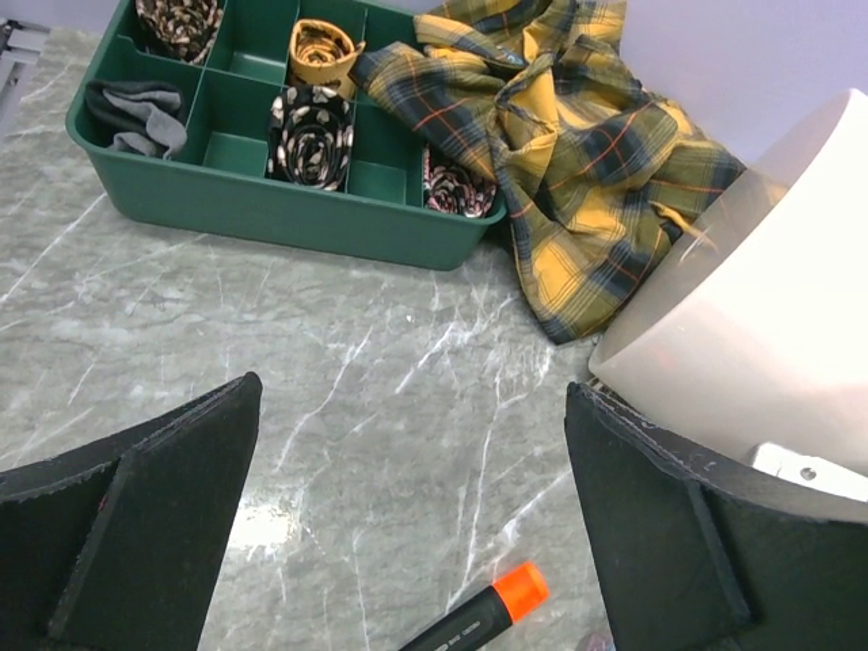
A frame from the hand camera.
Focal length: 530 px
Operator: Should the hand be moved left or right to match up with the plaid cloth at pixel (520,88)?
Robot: Right
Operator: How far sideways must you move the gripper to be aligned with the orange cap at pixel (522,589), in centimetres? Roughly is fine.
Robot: 7cm to the right
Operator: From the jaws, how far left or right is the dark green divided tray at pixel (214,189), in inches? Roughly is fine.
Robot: 6in to the left
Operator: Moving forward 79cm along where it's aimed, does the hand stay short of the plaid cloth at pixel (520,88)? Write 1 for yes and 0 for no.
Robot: 0
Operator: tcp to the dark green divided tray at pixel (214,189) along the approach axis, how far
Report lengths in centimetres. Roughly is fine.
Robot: About 22cm
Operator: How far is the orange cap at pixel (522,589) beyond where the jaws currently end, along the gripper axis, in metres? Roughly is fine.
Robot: About 0.01m
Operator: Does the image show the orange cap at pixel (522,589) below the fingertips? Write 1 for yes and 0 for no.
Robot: 1
